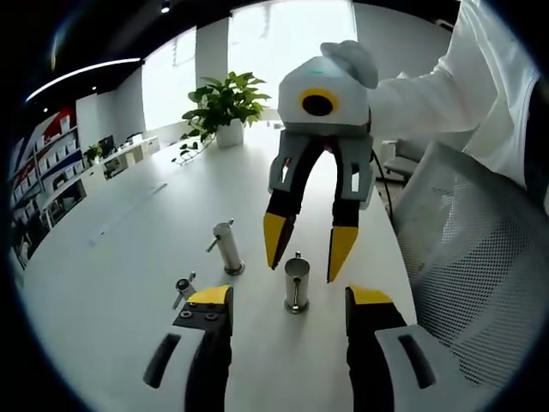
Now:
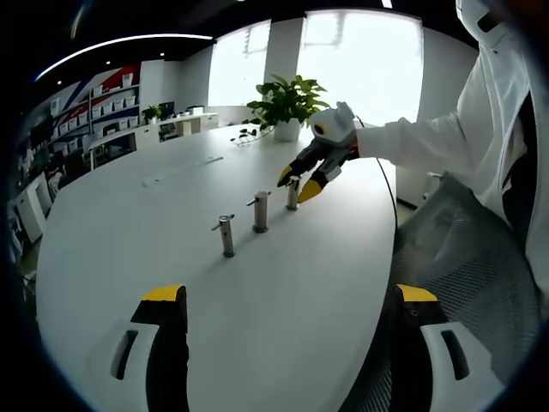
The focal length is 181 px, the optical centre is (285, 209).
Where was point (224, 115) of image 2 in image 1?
[163, 136]
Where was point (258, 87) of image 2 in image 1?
[190, 95]
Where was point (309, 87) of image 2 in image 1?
[245, 81]
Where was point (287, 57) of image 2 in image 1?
[217, 61]
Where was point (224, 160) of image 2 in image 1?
[170, 186]
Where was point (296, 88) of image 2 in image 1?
[231, 87]
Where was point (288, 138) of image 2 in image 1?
[232, 142]
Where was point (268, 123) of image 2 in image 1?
[208, 131]
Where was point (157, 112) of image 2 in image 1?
[98, 151]
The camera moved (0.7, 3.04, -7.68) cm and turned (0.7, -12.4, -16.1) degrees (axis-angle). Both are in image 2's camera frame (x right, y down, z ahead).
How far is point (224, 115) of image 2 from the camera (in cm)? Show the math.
In image 1: (163, 136)
Lens distortion: too large to triangulate
Estimated depth ≈ 342.4 cm
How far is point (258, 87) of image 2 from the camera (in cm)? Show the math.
In image 1: (190, 95)
Lens distortion: too large to triangulate
Estimated depth ≈ 77.5 cm
